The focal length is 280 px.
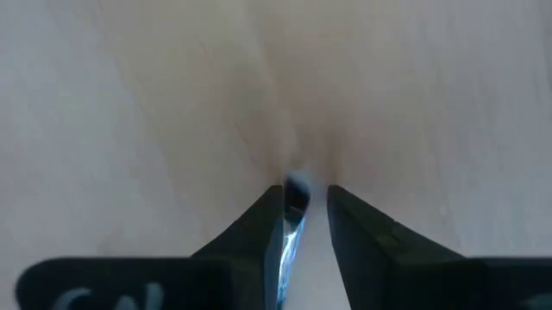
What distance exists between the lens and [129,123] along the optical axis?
0.10 m

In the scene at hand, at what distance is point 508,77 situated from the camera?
0.10 m

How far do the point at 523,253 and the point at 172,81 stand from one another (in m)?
0.16

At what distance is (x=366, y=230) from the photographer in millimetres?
69

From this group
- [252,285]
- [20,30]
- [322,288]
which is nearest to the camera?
[252,285]

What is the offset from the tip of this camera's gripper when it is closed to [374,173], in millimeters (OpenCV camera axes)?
(28, -12, 0)

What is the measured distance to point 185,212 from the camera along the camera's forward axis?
4.28 inches

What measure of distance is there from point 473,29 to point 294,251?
0.11 metres

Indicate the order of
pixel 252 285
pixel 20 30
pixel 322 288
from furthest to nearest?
pixel 322 288, pixel 20 30, pixel 252 285

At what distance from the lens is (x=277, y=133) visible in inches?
4.07

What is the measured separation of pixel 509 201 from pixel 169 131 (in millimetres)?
140

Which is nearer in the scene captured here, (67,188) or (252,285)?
(252,285)

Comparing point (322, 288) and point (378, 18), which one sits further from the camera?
point (322, 288)

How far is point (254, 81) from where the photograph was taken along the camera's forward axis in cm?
9.9

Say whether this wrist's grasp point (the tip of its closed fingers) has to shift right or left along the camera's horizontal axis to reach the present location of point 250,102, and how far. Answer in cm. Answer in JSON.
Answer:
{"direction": "left", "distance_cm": 2.0}

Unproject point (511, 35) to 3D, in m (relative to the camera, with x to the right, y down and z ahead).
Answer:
(0.086, -0.044, 0.100)

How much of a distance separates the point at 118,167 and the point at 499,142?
14.8 cm

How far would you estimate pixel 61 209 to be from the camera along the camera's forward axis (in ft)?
0.35

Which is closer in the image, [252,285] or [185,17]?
[252,285]

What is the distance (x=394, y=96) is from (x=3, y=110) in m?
0.14

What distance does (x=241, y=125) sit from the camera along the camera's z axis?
0.335 feet

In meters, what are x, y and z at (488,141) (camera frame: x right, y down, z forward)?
(0.084, -0.006, 0.109)

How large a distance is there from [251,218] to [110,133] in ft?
0.21

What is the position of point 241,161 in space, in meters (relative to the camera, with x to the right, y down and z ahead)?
(-0.013, 0.002, 0.105)

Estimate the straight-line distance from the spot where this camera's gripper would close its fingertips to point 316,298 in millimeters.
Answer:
46

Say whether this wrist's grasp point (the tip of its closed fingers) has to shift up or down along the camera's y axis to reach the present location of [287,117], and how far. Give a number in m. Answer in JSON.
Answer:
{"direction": "up", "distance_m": 0.033}

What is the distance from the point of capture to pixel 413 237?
0.216 ft
